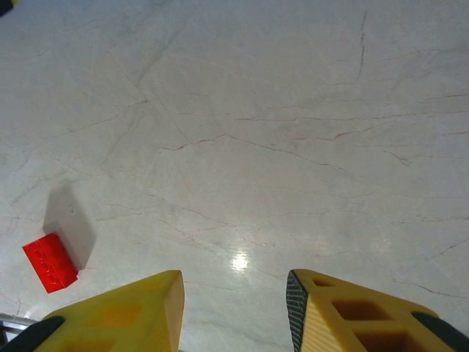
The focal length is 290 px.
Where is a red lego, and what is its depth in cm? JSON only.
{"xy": [50, 262], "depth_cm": 32.7}
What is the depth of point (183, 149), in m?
0.268
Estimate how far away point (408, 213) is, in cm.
22.6
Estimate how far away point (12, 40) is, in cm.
29.4
